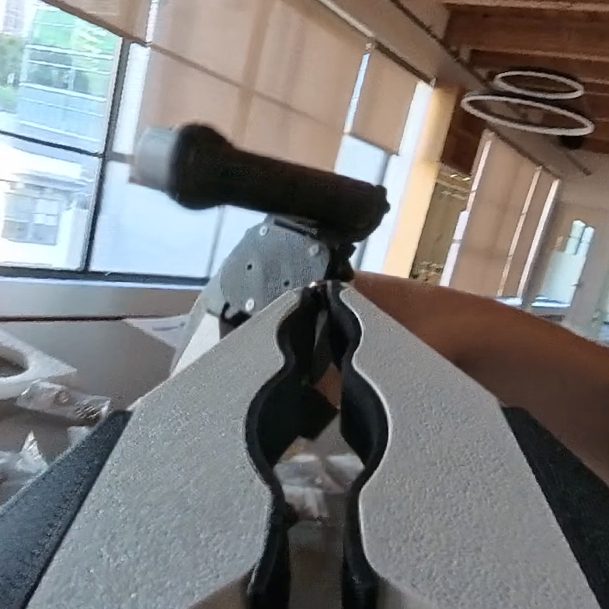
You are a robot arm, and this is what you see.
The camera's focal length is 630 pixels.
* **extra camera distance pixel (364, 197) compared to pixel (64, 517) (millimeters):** 227
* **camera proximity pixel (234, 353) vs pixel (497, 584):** pixel (497, 584)
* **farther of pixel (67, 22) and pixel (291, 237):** pixel (67, 22)
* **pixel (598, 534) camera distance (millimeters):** 72
